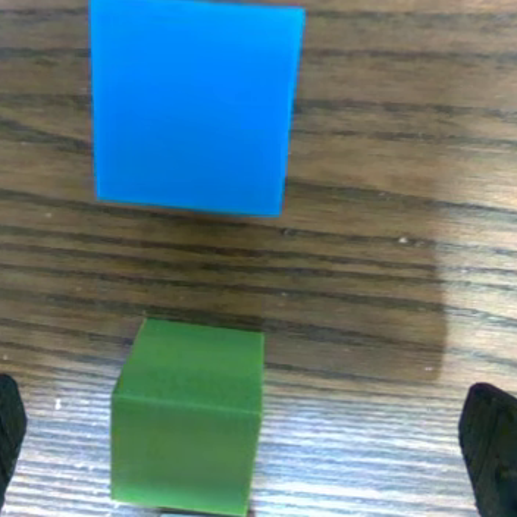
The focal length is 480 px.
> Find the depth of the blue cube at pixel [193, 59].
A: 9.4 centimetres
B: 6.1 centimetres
B
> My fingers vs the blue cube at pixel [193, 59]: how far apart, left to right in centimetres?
left: 0.7 centimetres
